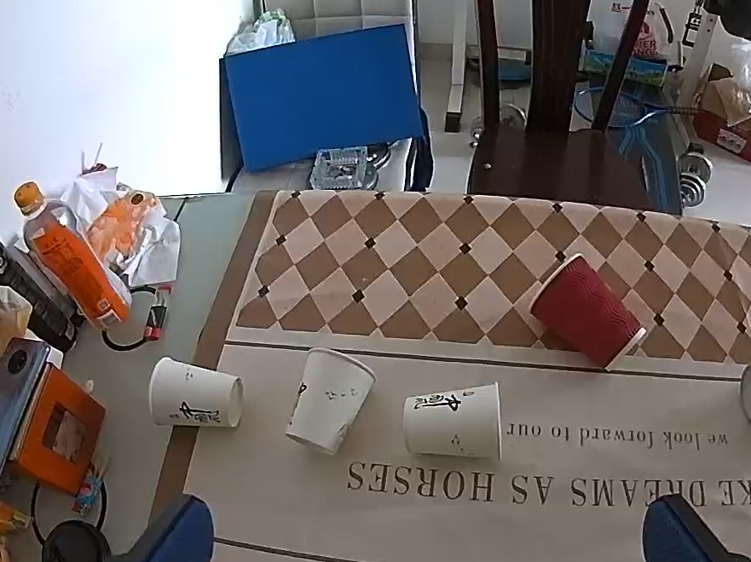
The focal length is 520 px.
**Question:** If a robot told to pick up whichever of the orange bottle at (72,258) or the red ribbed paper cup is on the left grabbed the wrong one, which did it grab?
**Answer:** The red ribbed paper cup

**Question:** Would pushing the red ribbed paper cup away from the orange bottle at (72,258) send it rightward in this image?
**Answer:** Yes

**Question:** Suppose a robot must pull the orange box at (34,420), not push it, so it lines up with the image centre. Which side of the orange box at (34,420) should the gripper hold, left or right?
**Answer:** Right

